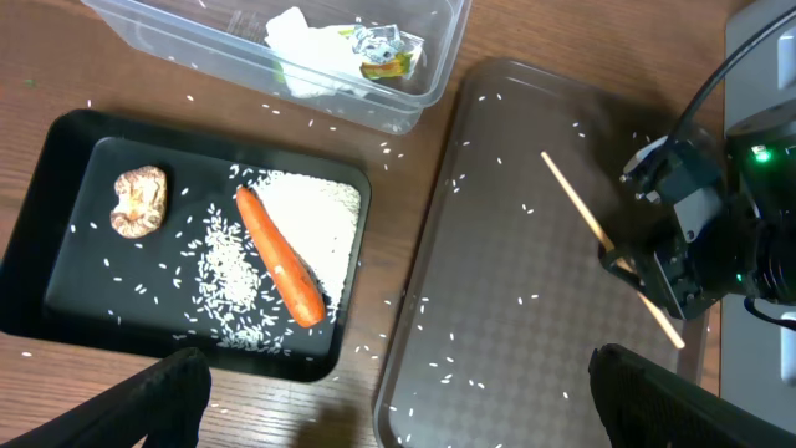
forward TCP travel left to the carrot	22.1cm
the carrot sideways correction	9.4cm to the left
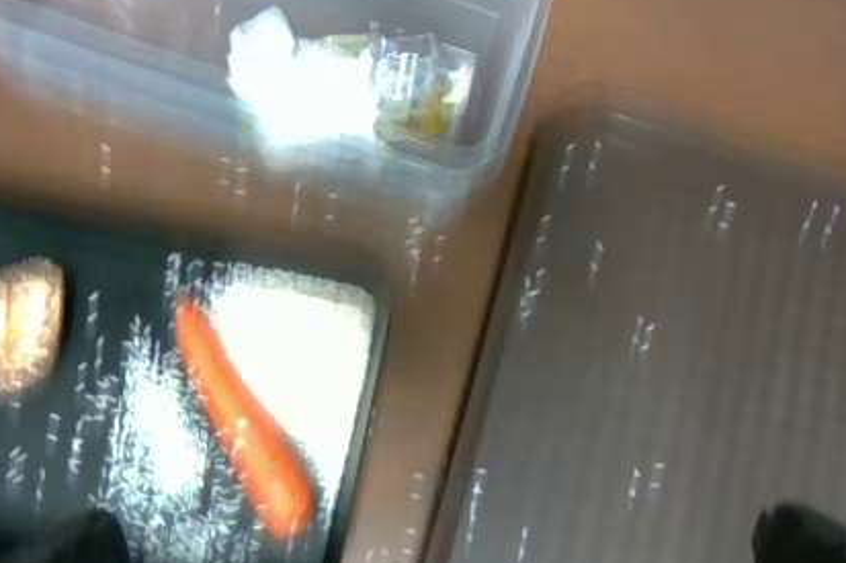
forward TCP travel left to the carrot	21.8cm
the carrot sideways correction	10.1cm to the left
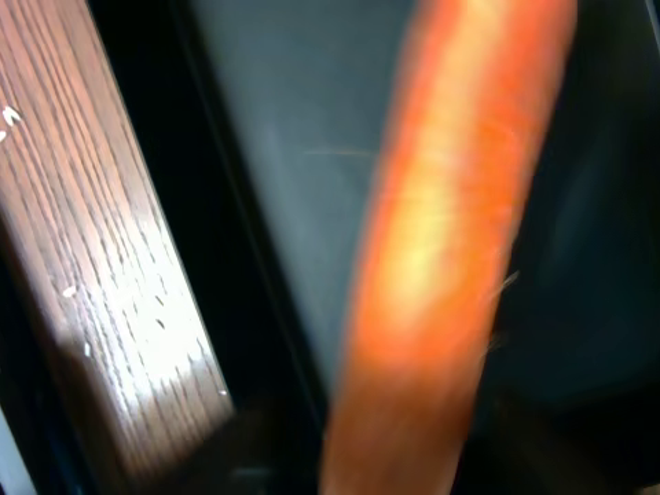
the carrot sideways correction	0.5cm to the right
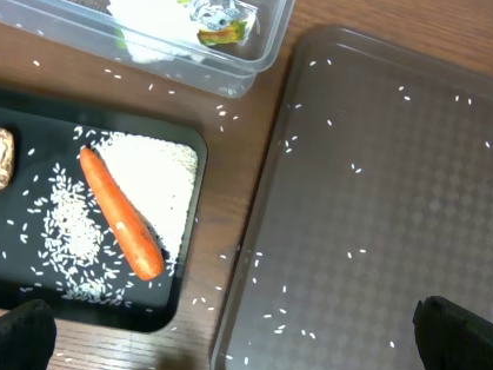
the carrot sideways correction	9.4cm to the left
